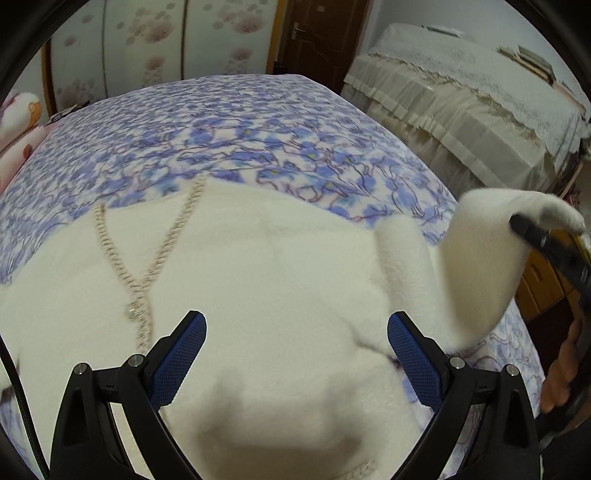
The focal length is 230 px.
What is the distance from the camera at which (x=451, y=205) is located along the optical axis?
0.415 meters

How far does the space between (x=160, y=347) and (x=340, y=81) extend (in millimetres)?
2946

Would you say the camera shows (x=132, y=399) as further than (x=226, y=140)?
No

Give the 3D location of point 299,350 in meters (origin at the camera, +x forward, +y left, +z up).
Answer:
(0.208, -0.004, -0.098)

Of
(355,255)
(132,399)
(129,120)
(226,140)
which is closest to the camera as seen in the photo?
(132,399)

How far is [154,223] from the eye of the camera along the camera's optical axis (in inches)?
10.48

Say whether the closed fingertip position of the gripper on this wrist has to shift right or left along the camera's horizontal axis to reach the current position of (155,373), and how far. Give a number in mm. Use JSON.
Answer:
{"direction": "left", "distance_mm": 48}

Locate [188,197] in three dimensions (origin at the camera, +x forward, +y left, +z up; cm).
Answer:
(29.2, 15.0, 7.4)

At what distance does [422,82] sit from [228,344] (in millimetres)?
1375

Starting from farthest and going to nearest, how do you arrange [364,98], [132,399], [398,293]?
[364,98] > [398,293] > [132,399]

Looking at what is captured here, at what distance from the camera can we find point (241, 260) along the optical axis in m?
0.255

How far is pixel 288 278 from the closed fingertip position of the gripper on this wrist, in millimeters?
121

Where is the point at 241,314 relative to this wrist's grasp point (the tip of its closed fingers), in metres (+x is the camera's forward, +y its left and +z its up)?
(0.090, 0.054, -0.030)

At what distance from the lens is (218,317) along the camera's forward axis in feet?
0.702

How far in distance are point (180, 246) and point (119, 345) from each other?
141mm

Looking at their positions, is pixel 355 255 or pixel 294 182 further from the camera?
pixel 294 182

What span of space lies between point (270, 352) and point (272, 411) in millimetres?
60

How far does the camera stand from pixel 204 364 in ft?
0.602

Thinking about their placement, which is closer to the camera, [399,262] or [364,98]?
[399,262]

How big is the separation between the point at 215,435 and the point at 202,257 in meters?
0.192

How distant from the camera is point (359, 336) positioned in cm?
21.7

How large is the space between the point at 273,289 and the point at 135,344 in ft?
0.536

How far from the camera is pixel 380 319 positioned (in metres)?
0.226

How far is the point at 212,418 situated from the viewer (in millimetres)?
155

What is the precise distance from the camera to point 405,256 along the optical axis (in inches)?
9.67

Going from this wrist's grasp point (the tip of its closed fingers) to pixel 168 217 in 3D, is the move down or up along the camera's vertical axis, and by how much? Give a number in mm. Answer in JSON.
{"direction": "up", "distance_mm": 79}

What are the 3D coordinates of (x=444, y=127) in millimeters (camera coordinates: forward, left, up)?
(766, -685, 562)
